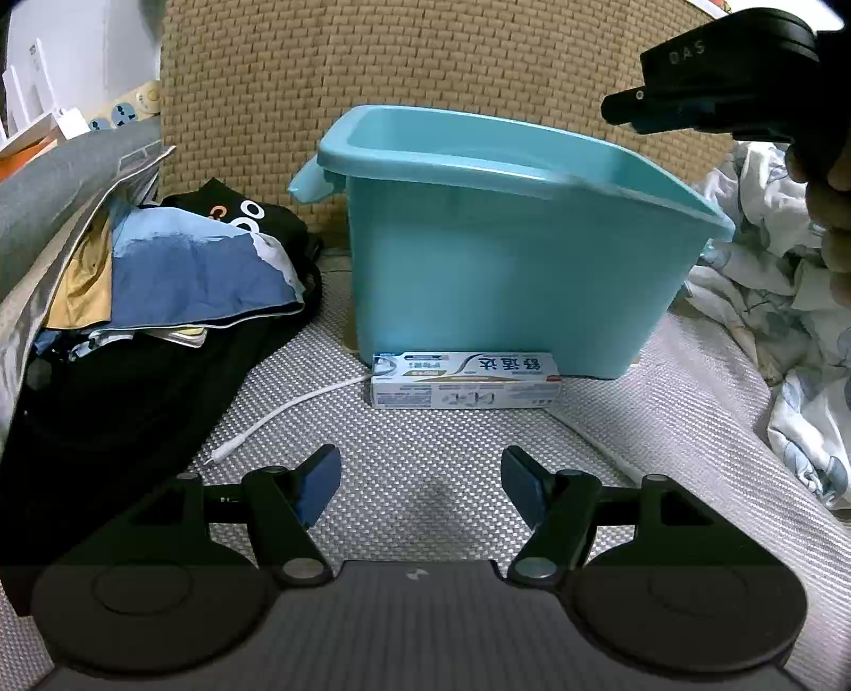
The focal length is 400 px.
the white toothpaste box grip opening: 37 millimetres
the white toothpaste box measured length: 120 millimetres
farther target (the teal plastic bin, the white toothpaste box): the white toothpaste box
